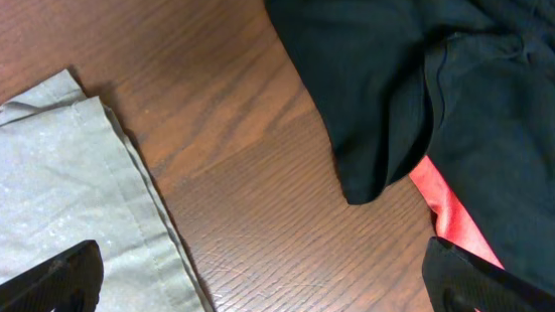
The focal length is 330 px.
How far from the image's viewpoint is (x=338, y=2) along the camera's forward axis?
0.252 m

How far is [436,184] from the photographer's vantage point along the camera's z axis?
0.852 ft

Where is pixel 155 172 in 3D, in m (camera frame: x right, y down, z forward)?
(-0.089, 0.012, 0.235)

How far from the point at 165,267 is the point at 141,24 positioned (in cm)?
18.1

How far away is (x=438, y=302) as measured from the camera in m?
0.092

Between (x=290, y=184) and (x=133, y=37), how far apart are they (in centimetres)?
16.2

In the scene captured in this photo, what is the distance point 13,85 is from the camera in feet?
0.731

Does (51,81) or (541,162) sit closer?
(51,81)

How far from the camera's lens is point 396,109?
9.45 inches

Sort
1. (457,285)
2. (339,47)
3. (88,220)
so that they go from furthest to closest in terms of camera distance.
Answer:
1. (339,47)
2. (88,220)
3. (457,285)

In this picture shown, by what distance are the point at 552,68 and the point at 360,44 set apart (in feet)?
0.542

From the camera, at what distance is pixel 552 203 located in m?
0.272

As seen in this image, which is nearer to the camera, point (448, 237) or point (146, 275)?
point (146, 275)

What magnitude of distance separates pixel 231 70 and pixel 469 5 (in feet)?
0.662

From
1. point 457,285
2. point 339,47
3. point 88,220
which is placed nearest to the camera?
point 457,285

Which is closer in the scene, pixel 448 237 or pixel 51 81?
pixel 51 81

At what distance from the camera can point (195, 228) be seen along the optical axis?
237 millimetres

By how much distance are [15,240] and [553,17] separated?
45.4 cm

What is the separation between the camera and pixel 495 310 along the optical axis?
7.1cm

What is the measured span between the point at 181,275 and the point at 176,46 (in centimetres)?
16.9

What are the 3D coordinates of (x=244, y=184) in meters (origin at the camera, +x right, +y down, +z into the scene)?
(-0.025, 0.021, 0.244)

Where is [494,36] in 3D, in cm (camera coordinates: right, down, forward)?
(17.0, -9.4, 26.1)

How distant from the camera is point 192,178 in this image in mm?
239
